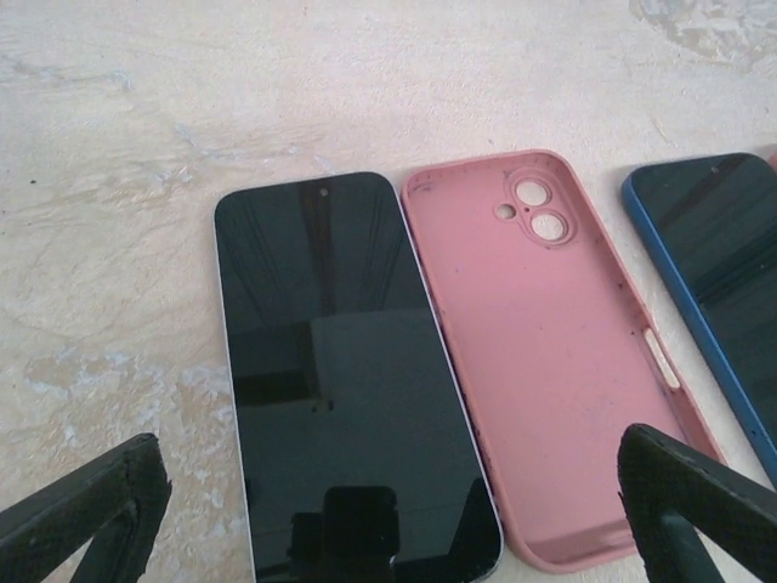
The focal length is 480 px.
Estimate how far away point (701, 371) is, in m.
0.170
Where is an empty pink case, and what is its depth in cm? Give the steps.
Pixel: (551, 354)
Edges: (506, 154), (631, 553)
Apparent span = √((631 - 506)² + (553 - 154)²) = 418 px
Real span ≈ 15.5 cm
Distance from the camera = focal length · real span / apparent span = 480 · 15.5 / 418 = 17.8 cm
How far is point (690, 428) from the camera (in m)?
0.159
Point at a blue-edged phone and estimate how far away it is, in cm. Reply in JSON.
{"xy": [730, 269], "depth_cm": 18.5}
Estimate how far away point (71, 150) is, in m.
0.201
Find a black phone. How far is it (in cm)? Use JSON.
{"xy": [346, 377], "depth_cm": 15.4}
